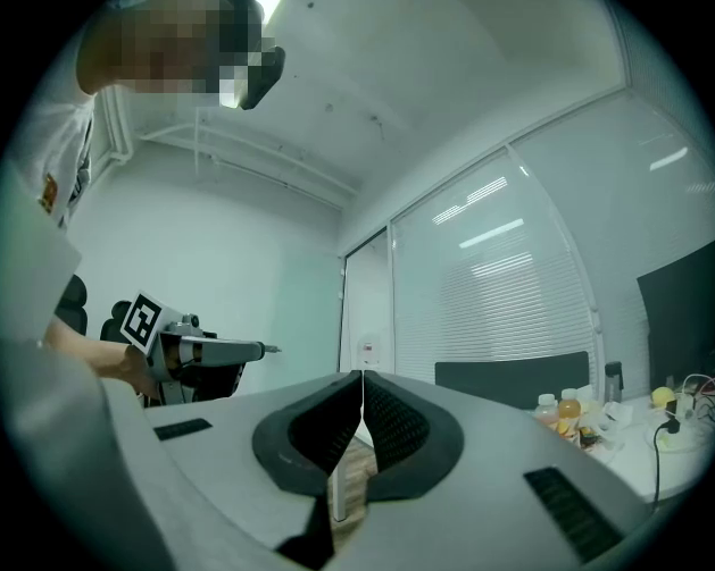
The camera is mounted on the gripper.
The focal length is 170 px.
<question>Tell me the distance from the camera to the spot at pixel (417,206).
(a) 1.48 m
(b) 0.84 m
(c) 0.47 m
(d) 0.27 m</question>
<answer>a</answer>
<question>Tell me the distance from the camera to the spot at pixel (213,327).
(a) 2.57 m
(b) 4.43 m
(c) 1.49 m
(d) 7.64 m</question>
<answer>c</answer>
<question>Tell me the distance from the camera to the spot at pixel (327,253).
(a) 2.44 m
(b) 4.79 m</question>
<answer>a</answer>
<question>Tell me the distance from the camera to the spot at pixel (414,191).
(a) 3.77 m
(b) 1.52 m
(c) 5.93 m
(d) 2.39 m</question>
<answer>b</answer>
<question>Tell me the distance from the camera to the spot at pixel (243,156).
(a) 1.32 m
(b) 2.64 m
(c) 3.72 m
(d) 1.87 m</question>
<answer>d</answer>
